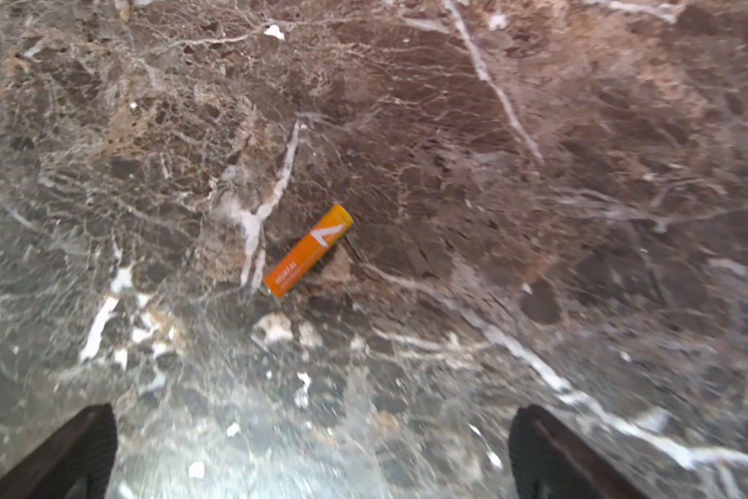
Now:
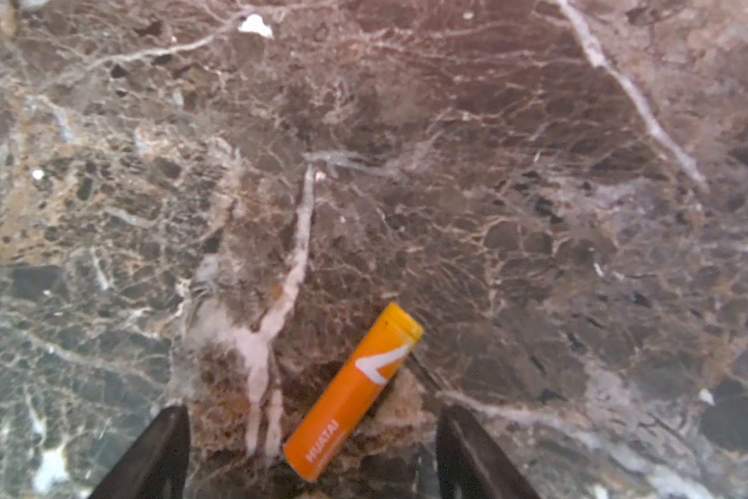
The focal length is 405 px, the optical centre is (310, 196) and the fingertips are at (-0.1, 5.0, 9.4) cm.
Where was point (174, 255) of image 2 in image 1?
[209, 163]
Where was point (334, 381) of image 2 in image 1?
[297, 245]
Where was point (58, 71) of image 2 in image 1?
[152, 45]
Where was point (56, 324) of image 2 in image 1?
[135, 195]
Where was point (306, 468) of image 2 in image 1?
[274, 287]
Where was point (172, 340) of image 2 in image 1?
[203, 213]
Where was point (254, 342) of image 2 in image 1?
[252, 220]
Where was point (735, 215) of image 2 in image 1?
[558, 181]
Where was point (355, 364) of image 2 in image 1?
[310, 234]
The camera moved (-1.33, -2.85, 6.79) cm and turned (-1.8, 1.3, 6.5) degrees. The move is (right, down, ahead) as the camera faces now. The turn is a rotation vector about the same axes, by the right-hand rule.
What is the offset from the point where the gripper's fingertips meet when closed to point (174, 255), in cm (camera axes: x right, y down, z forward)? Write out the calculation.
Same point in image 1: (209, 163)
Lens distortion: small, but non-square pixels can throw off triangulation
Depth by eye: about 10.8 cm
Right of the camera = (x - centre x) * depth / focal length = (174 - 310) * 10.8 / 405 = -3.6 cm
Down from the camera = (y - centre y) * depth / focal length = (255 - 196) * 10.8 / 405 = 1.6 cm
Offset = (right, down, depth) - fingertips = (-3.6, 1.6, 10.8) - (-0.1, 5.0, 9.4) = (-3.5, -3.4, 1.4) cm
Between the fingers? no
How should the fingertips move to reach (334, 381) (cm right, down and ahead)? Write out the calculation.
Same point in image 1: (297, 245)
Lens distortion: small
With the camera's turn undone = (297, 245) rotated by (1.8, -1.3, -6.5) degrees = (293, 234)
Parallax in y = 234 - 381 = -147 px
Pixels from centre = 234 - 196 = 38 px
Depth = (focal length * move down - pixels from centre * move ahead) / parallax = (405 * (-2.85) - 38 * 6.79) / (-147) = (-1154.25 - 258.02) / (-147) = -1412.27 / (-147) = 9.6 cm
Right of the camera: about 0.6 cm
Down from the camera: about 4.1 cm
Offset = (right, down, depth) - fingertips = (0.6, 4.1, 9.6) - (-0.1, 5.0, 9.4) = (0.7, -0.9, 0.2) cm
Between the fingers? maybe
